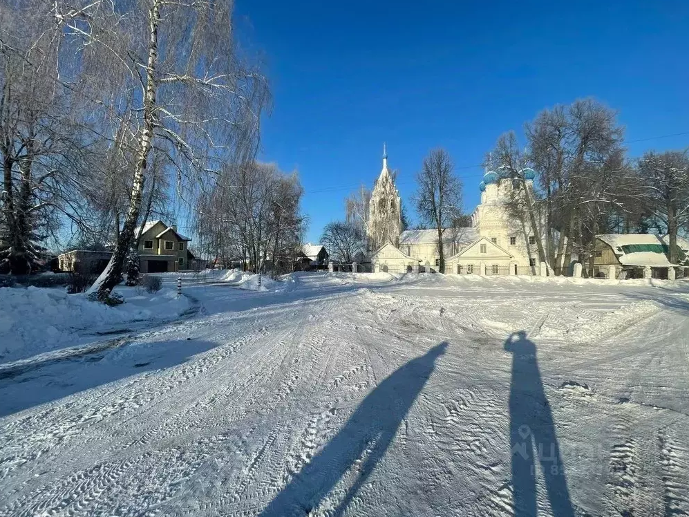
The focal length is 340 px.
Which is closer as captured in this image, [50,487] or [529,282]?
[50,487]

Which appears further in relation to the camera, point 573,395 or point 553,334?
point 553,334

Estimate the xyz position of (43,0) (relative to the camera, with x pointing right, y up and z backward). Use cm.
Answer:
(-690, 593, -788)

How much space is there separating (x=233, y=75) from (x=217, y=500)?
447 inches

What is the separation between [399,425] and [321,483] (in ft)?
3.86

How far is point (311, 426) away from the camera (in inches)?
138

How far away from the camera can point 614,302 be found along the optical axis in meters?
11.6

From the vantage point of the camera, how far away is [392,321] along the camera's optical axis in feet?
29.9

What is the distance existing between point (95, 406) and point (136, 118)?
862 centimetres

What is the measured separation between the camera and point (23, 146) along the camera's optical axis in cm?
1006

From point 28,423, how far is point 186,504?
254 centimetres

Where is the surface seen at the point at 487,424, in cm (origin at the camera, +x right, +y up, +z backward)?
(147, -171, -355)

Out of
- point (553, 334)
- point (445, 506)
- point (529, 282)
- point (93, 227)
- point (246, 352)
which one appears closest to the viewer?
point (445, 506)

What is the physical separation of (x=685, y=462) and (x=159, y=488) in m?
4.28

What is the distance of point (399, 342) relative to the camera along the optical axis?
23.2 ft

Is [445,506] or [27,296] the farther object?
[27,296]

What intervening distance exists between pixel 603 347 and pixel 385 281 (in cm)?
2124

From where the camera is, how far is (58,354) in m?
6.25

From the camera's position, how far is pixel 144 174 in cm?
1080

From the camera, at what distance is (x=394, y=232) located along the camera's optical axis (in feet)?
175

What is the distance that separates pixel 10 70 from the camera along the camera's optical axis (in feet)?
26.6

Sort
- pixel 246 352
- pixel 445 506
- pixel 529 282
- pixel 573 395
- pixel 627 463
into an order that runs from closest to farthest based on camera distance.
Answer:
pixel 445 506, pixel 627 463, pixel 573 395, pixel 246 352, pixel 529 282

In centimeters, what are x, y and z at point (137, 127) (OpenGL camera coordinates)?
(-593, 376, -986)
